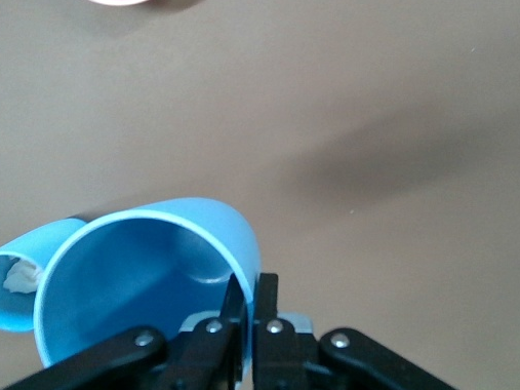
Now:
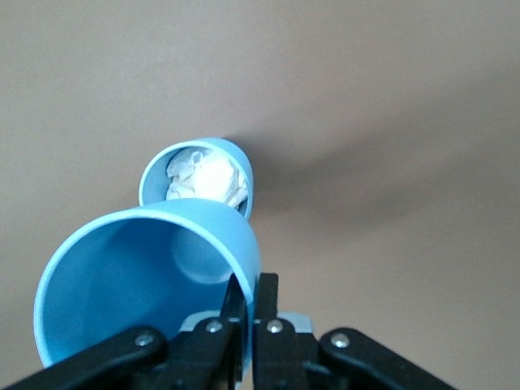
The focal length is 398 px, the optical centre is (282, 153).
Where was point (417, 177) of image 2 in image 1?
hidden
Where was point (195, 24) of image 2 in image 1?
[51, 123]
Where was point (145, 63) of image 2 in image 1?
[9, 152]
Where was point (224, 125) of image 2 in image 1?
[79, 207]
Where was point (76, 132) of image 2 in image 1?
out of view
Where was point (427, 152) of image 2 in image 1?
hidden
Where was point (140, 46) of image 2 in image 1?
[4, 138]
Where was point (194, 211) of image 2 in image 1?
moved
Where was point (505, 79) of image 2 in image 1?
[317, 185]
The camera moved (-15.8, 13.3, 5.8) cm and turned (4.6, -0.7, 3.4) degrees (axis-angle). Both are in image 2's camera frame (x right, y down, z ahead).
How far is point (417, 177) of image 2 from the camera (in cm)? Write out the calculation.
Same point in image 1: hidden, so can't triangulate
Estimated depth: about 37.6 cm
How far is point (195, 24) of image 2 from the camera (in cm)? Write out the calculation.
Same point in image 1: (51, 123)
Lens distortion: small
With the camera's turn undone = (51, 123) rotated by (-4.6, 0.7, -3.4) degrees = (57, 169)
Shift in y = 169 - 24 = 145 px
Pixels from centre = 169 - 153 = 16 px
Depth = (focal length * move down - pixels from centre * move ahead) / shift = (398 * 13.3 - 16 * 5.8) / 145 = (5293.4 - 92.8) / 145 = 5200.6 / 145 = 35.9 cm
